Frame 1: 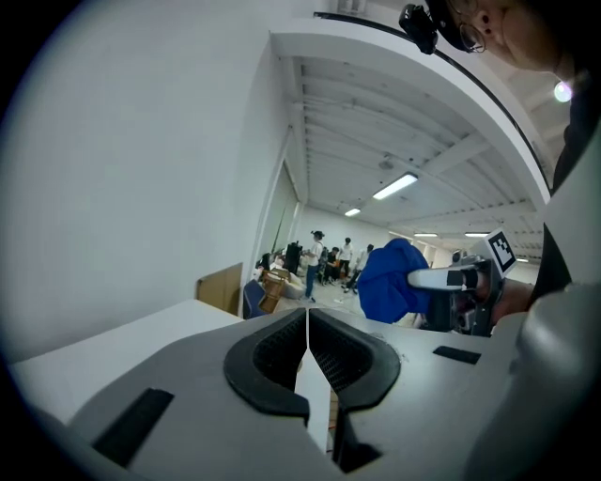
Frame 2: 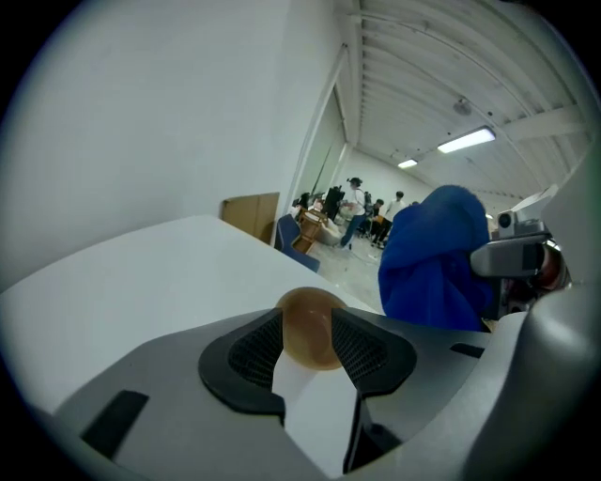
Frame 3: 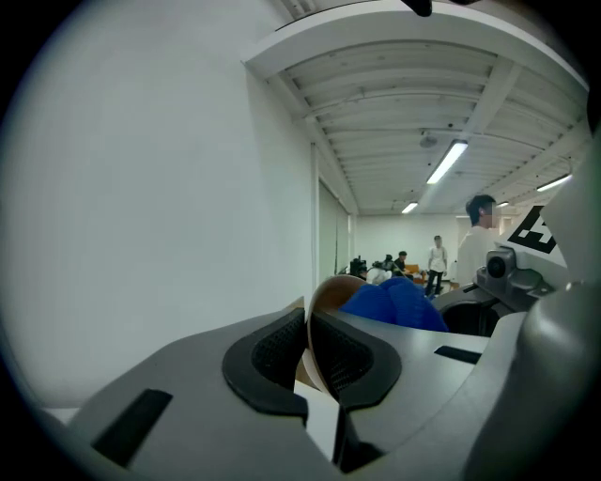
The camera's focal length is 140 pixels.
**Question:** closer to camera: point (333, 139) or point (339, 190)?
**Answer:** point (333, 139)

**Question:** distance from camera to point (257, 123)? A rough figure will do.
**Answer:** around 72 cm

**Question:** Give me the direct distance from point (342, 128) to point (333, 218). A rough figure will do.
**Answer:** around 181 cm

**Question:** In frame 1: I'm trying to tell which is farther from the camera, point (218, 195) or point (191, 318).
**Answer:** point (218, 195)

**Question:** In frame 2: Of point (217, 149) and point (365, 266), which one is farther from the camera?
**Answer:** point (365, 266)

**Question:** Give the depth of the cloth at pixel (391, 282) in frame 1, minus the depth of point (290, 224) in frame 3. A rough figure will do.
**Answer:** -95 cm

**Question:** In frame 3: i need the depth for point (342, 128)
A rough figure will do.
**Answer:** around 142 cm

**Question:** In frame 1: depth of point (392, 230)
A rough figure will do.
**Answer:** around 465 cm

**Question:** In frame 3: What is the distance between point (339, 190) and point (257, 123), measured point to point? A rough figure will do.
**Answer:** around 243 cm

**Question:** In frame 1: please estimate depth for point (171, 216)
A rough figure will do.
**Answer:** around 47 cm

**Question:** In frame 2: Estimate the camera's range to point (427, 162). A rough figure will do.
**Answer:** around 280 cm

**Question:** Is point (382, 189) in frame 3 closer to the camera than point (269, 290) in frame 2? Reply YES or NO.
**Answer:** NO

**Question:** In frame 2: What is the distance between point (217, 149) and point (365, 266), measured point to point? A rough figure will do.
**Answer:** around 285 cm

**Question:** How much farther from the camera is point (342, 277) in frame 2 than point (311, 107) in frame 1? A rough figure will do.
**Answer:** 89 cm

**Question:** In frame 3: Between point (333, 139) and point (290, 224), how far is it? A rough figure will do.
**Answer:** around 141 cm

